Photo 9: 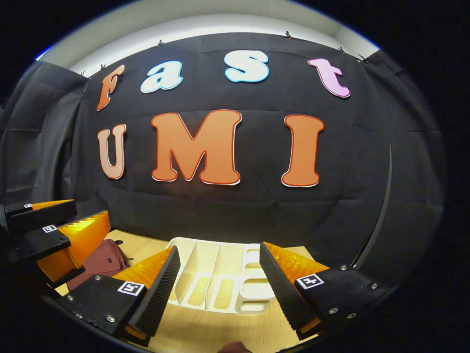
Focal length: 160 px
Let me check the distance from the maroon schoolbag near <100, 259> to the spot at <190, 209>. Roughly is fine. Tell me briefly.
I get 450 millimetres.
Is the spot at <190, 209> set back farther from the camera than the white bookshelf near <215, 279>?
yes
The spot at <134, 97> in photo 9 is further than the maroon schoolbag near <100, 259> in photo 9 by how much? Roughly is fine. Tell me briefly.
198 millimetres, approximately.
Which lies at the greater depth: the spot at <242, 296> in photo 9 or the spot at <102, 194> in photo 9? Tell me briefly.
The spot at <102, 194> in photo 9 is deeper.
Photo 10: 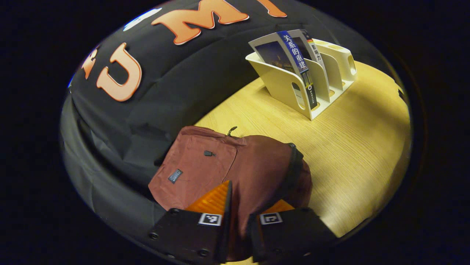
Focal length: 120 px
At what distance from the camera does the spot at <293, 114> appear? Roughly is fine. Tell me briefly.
It's about 303 millimetres away.
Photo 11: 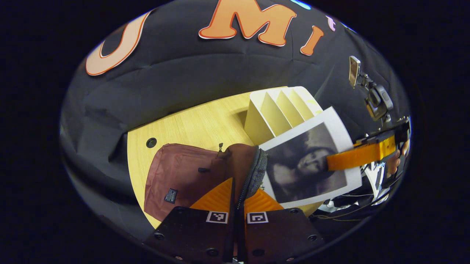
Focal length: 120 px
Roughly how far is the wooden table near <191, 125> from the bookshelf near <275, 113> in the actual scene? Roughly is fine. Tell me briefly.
approx 366 millimetres
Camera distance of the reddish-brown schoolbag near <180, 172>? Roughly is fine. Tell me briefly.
It's 309 millimetres away.
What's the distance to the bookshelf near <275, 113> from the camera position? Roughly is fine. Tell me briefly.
About 418 millimetres from the camera.
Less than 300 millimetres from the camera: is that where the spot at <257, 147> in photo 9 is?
no
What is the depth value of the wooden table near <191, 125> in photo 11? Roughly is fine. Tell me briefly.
Its depth is about 510 millimetres.
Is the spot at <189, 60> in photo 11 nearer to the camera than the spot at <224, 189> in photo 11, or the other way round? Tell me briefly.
The spot at <224, 189> in photo 11 is the nearer one.
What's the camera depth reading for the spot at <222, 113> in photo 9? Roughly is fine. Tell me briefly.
Looks like 510 millimetres.
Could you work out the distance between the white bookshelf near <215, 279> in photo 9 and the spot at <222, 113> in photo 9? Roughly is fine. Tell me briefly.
Straight line: 676 millimetres.
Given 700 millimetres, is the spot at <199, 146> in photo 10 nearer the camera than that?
yes
